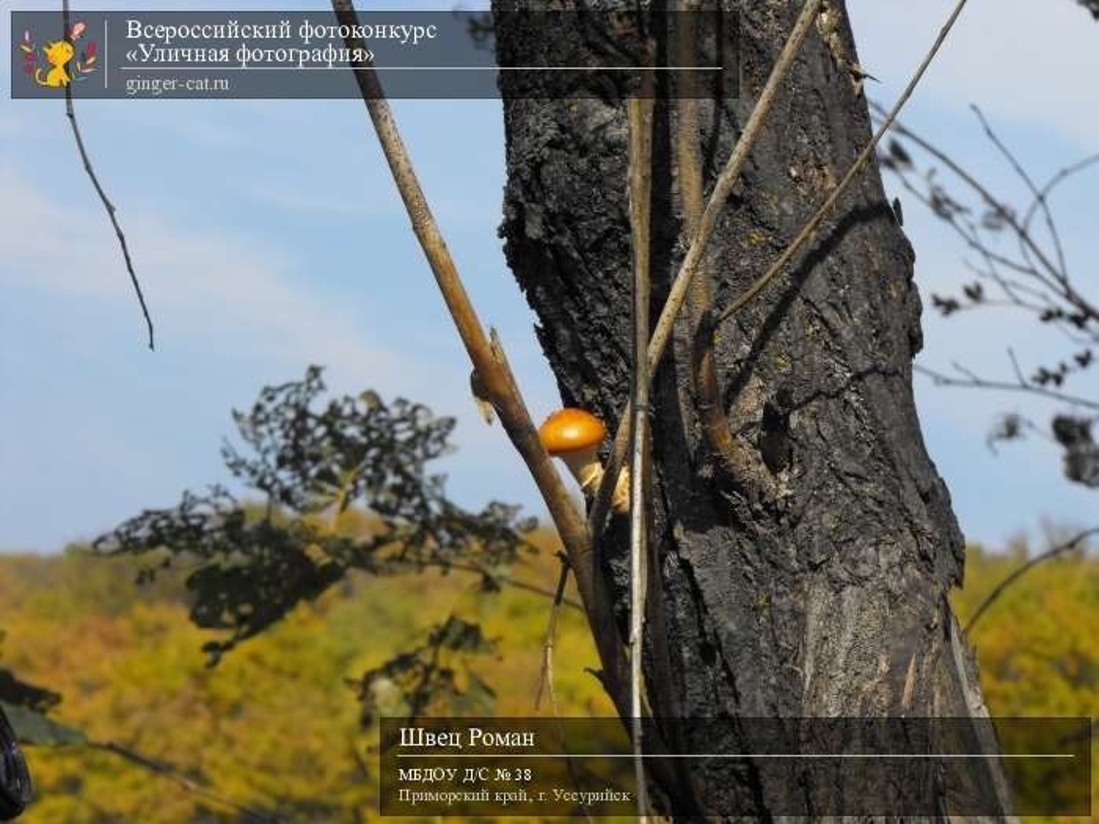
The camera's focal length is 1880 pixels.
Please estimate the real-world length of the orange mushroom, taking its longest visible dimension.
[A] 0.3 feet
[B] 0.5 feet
A
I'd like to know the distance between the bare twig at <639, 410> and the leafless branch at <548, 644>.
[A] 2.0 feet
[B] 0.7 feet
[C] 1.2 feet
B
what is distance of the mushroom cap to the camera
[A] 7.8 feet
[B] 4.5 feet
B
